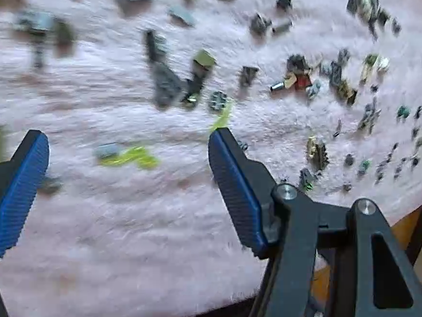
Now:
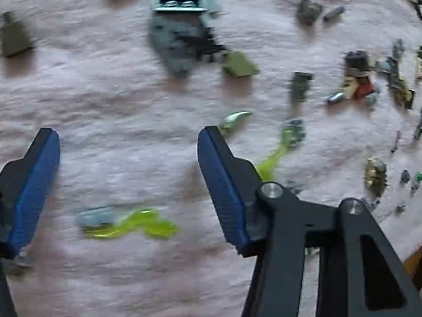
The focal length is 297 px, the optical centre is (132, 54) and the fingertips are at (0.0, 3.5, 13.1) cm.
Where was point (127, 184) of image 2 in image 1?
[129, 129]
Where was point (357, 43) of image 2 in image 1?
[302, 49]
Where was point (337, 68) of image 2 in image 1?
[280, 66]
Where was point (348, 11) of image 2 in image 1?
[296, 25]
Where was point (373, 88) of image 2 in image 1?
[312, 83]
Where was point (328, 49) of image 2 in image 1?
[274, 52]
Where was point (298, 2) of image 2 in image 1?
[252, 17]
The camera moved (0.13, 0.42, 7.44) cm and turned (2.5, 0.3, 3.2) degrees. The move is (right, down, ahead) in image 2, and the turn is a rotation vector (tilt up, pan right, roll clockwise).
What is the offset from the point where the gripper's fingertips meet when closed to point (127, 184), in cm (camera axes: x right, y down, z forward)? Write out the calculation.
In image 1: (129, 129)
Lens distortion: too large to triangulate
Depth by eye: about 11.3 cm
Right of the camera: about -0.2 cm
Down from the camera: about 5.3 cm
From the fingertips = (right, down, depth) - fingertips = (-0.2, 5.3, 11.3) - (0.0, 3.5, 13.1) = (-0.2, 1.8, -1.8) cm
Between the fingers? maybe
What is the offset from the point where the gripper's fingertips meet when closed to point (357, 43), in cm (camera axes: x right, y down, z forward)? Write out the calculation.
In image 1: (302, 49)
Lens distortion: too large to triangulate
Depth by eye: about 14.1 cm
Right of the camera: about 13.6 cm
Down from the camera: about -0.7 cm
From the fingertips = (right, down, depth) - fingertips = (13.6, -0.7, 14.1) - (0.0, 3.5, 13.1) = (13.6, -4.2, 1.0) cm
Between the fingers? no
